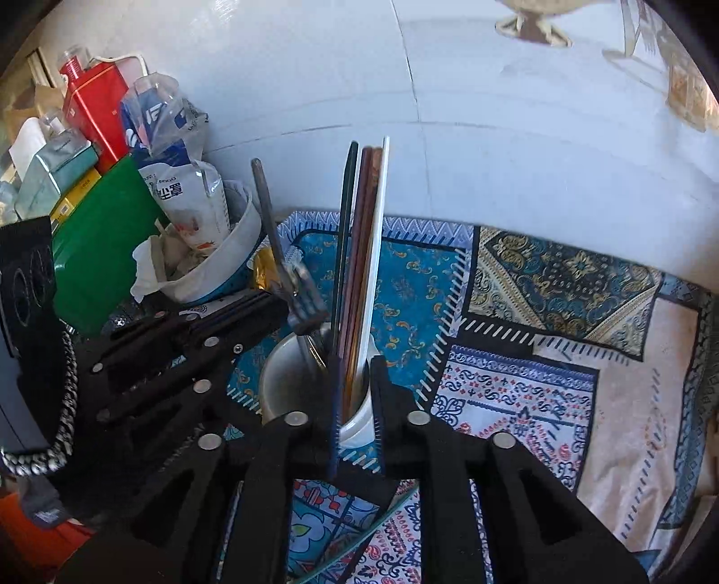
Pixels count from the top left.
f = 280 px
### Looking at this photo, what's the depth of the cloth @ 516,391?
Around 22 centimeters.

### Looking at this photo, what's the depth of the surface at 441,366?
Around 26 centimeters.

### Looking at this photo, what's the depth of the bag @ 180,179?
Around 23 centimeters.

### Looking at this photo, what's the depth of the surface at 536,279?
Around 25 centimeters.

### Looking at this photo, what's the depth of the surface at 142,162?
Around 22 centimeters.

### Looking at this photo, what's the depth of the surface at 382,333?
Around 29 centimeters.

